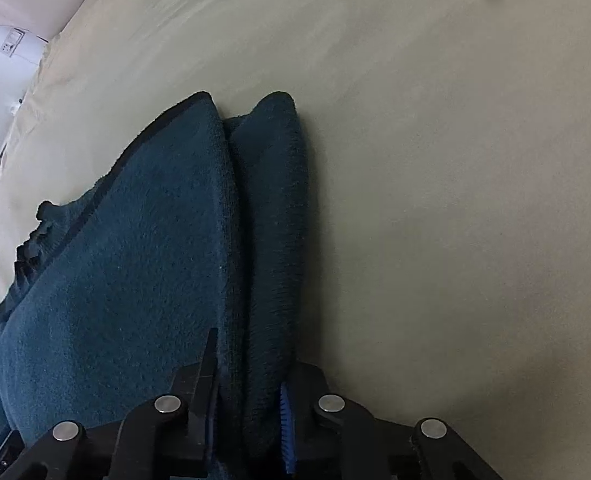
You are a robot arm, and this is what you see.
From the viewpoint of this shot, is the point at (290, 351) under 20 centimeters away?
Yes.

From the viewpoint of this shot, is the point at (514, 393) under 3 centimeters away?
No.

From the viewpoint of this shot, is the point at (312, 175) under 8.5 centimeters away?
No.

